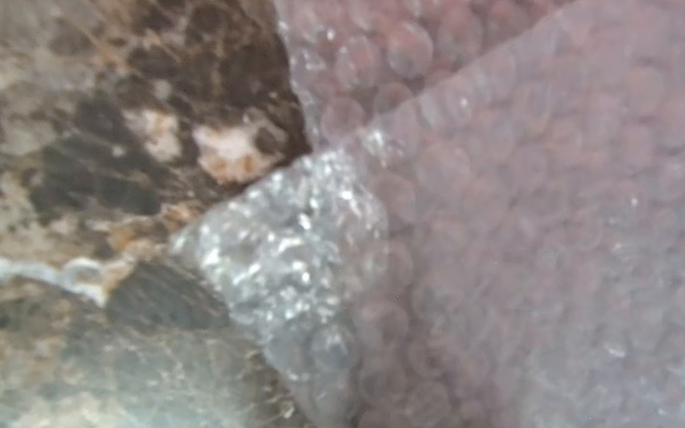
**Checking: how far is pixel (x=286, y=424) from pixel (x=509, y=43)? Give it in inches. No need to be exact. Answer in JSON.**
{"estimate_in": 4}

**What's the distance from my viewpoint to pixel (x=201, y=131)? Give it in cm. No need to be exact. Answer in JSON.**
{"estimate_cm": 9}

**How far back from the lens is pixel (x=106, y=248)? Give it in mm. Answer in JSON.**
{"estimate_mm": 94}

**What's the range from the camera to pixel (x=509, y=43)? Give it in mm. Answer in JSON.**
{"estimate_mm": 78}

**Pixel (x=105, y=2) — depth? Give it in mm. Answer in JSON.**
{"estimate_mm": 89}

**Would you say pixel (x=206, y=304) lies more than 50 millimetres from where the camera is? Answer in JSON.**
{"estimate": true}

